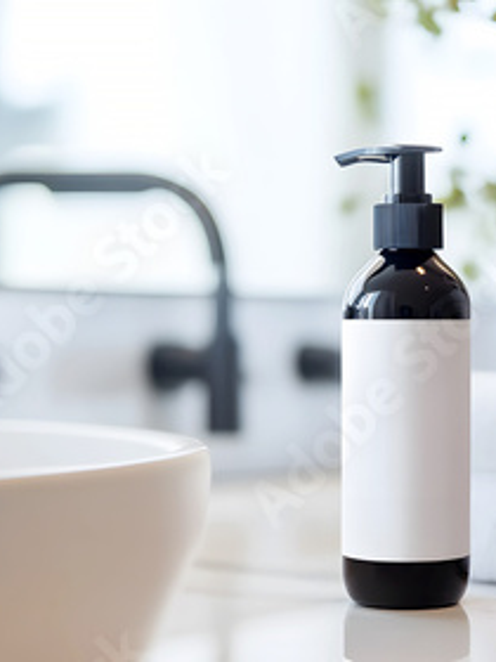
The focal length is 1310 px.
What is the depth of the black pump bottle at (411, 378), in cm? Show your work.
Opposite edges: (399, 143), (411, 609)
Physical size ≈ 23.8 cm
Size in the image = sqrt((411 - 399)^2 + (609 - 143)^2) = 466 px
Depth = focal length * physical size / size in the image = 1310 * 23.8 / 466 = 66.9 cm
